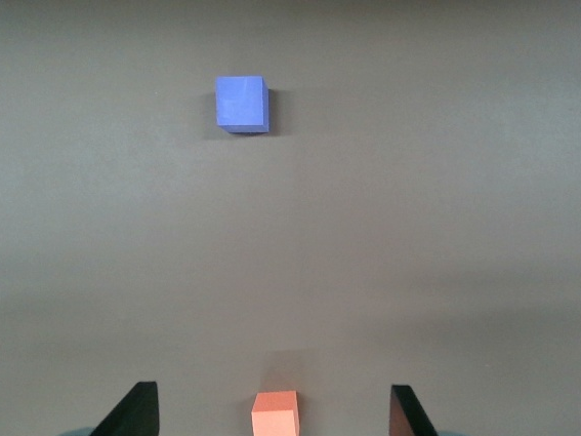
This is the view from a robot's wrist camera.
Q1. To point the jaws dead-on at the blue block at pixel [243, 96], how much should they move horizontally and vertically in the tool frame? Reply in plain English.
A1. The alignment correction needed for the blue block at pixel [243, 96] in the gripper's own frame is 2.4 inches to the left and 8.3 inches up.

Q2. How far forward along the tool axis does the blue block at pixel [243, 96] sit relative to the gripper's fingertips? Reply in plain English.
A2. Ignoring sideways offset, the blue block at pixel [243, 96] is ahead of the fingertips along the approach axis by 14.3 inches.

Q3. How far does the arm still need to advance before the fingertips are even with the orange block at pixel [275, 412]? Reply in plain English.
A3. The forward distance from the fingertips along the gripper's pointing direction to the orange block at pixel [275, 412] is 14.8 inches.

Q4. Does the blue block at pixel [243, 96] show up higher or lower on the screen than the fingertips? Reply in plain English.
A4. The blue block at pixel [243, 96] is higher in the frame.

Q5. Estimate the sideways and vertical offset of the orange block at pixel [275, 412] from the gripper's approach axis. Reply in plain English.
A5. The in-plane displacement from the gripper axis to the orange block at pixel [275, 412] amounts to 1.0 inches to the left and 8.7 inches down.

